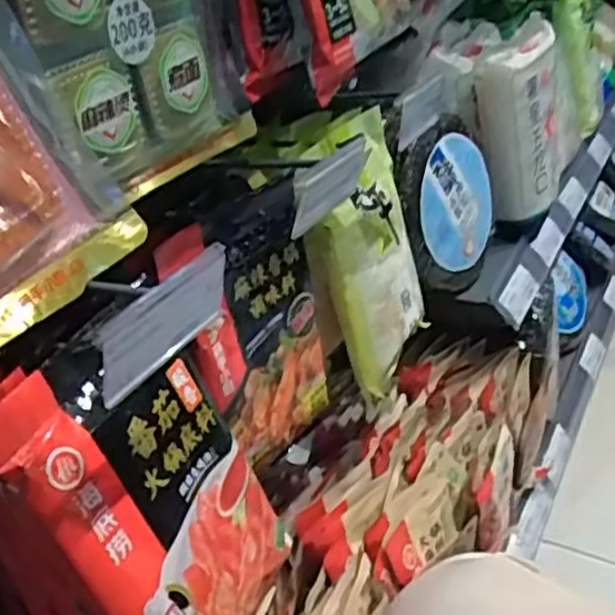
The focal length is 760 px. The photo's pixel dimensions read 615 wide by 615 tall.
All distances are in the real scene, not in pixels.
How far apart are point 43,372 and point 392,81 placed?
0.67m

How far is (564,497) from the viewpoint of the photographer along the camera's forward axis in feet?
4.19

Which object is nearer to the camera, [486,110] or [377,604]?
[377,604]

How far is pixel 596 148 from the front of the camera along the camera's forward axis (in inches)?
53.35

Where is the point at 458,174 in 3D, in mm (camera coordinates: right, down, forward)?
(173, -153, 881)

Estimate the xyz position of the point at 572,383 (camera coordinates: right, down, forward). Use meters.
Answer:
(0.378, 0.108, 1.115)

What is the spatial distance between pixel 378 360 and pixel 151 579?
34.0cm

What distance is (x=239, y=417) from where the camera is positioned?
0.59 metres

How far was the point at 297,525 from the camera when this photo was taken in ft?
2.41

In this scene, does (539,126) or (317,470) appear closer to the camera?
(317,470)

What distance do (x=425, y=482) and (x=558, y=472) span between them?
1.155 feet

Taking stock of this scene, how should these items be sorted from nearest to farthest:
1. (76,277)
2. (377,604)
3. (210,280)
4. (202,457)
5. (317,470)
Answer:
(76,277) < (210,280) < (202,457) < (377,604) < (317,470)

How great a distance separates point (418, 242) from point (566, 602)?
48.0 centimetres

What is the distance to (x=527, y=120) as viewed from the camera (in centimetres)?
96.8

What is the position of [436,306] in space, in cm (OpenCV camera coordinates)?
(15.3, -0.1, 91.7)

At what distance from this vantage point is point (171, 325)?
0.39 m

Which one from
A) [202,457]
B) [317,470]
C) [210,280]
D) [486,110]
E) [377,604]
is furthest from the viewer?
[486,110]

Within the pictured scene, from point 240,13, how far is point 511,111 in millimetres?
532

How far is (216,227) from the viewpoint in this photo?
56.3 centimetres

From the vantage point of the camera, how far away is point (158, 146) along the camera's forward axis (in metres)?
0.45

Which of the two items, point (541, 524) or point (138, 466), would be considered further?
point (541, 524)

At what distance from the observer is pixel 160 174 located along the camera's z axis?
45.1 centimetres

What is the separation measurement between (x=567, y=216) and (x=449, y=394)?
16.03 inches
